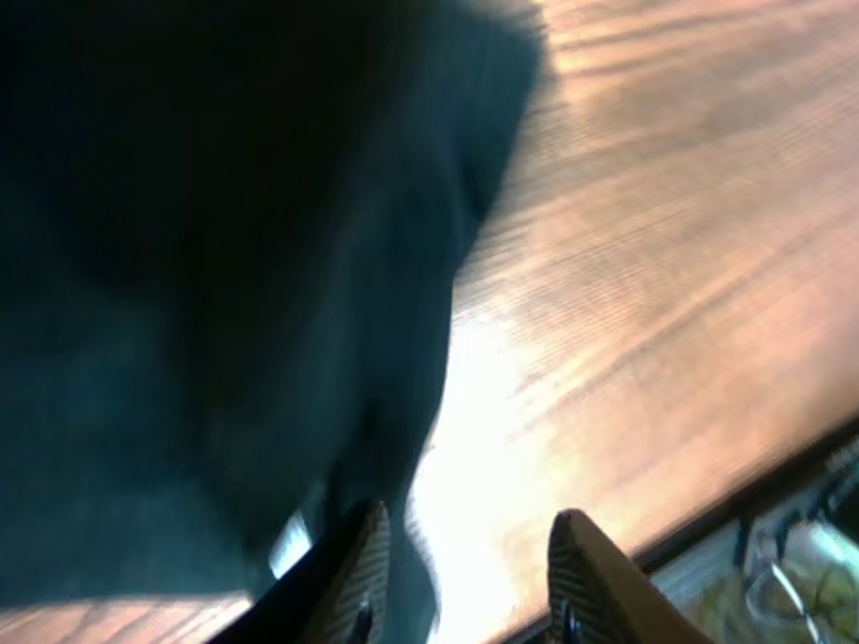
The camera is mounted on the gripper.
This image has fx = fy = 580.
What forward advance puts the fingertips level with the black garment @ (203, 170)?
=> Roughly 0.090 m ahead of the tips.
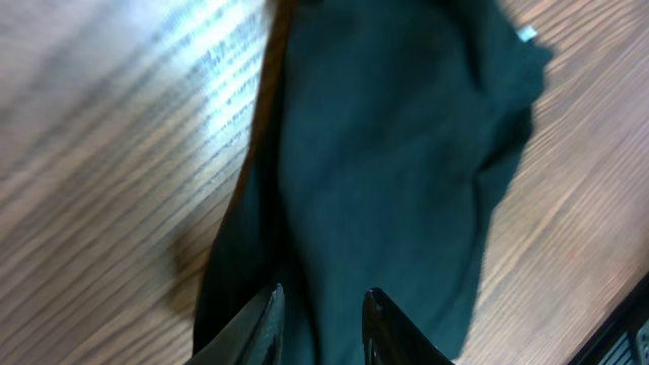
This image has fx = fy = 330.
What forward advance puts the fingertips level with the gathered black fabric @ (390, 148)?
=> Roughly 0.122 m ahead of the tips.
